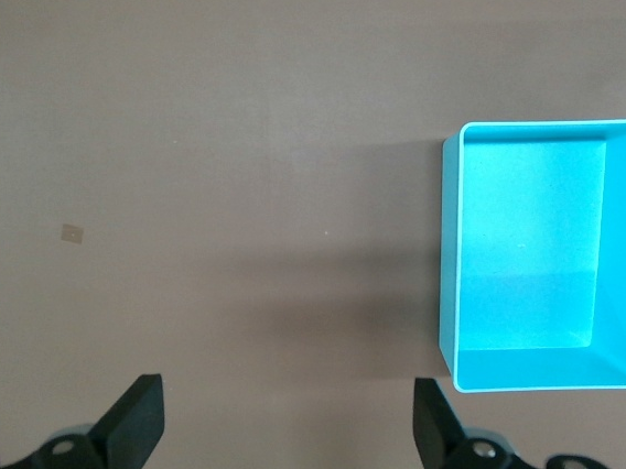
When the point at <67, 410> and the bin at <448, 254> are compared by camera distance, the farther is the point at <67, 410>.
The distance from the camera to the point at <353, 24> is 551 mm.
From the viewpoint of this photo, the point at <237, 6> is 551 mm away.
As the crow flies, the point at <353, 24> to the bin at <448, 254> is 324 mm.
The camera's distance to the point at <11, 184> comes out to 591 mm.
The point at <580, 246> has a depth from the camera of 581 mm.
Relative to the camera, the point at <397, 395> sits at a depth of 620 mm.
